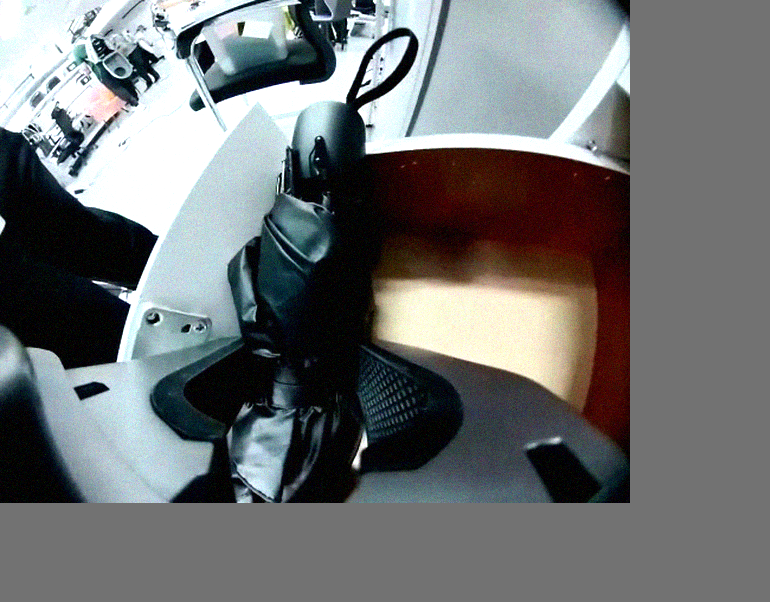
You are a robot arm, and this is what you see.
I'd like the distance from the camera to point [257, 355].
3.1 in
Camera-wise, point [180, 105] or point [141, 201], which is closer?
point [141, 201]
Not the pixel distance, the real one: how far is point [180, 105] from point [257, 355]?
93.7 in
